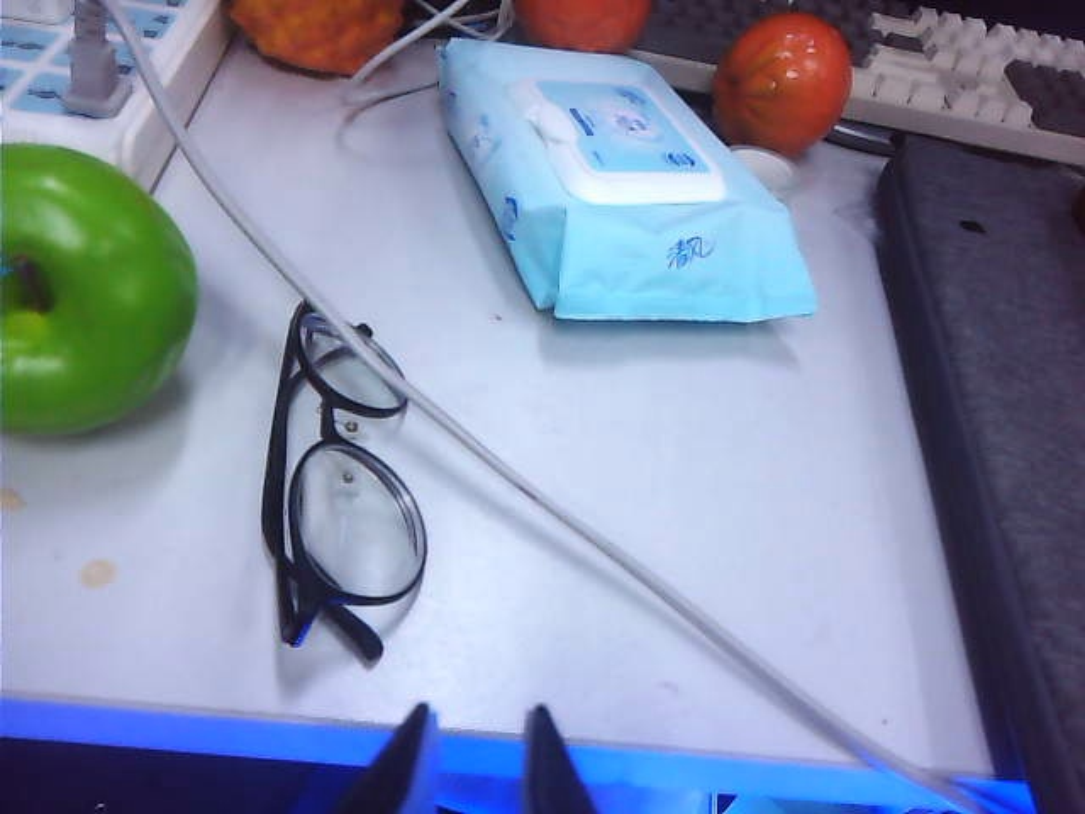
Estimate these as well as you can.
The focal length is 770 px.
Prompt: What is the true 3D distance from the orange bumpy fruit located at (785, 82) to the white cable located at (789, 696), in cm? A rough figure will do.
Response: 33 centimeters

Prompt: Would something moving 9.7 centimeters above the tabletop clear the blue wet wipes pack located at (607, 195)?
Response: yes

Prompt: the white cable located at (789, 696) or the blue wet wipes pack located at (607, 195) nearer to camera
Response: the white cable

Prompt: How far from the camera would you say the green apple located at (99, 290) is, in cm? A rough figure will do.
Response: 21 centimeters

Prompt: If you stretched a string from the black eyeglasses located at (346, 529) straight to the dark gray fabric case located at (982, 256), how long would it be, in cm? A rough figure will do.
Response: 32 centimeters

